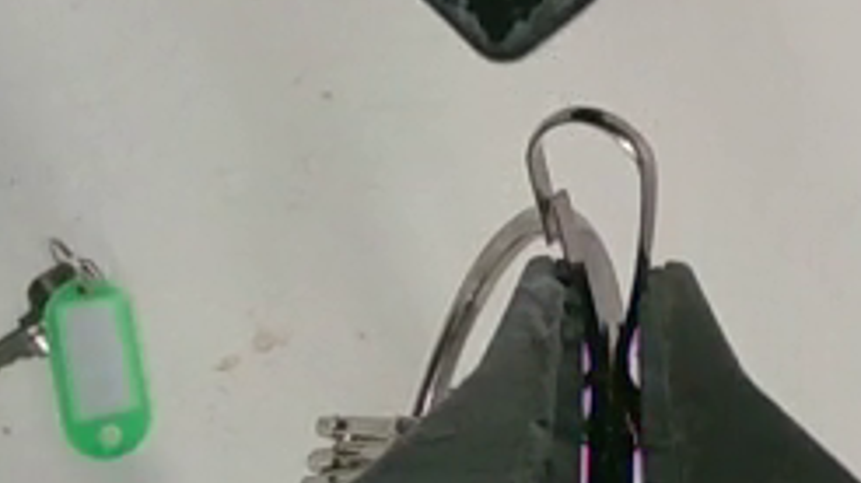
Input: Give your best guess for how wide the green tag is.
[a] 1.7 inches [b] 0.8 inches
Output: [b] 0.8 inches
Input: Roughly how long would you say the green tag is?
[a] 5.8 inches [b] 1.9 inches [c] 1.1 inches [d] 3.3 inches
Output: [b] 1.9 inches
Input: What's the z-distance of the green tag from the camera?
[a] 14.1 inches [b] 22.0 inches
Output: [a] 14.1 inches
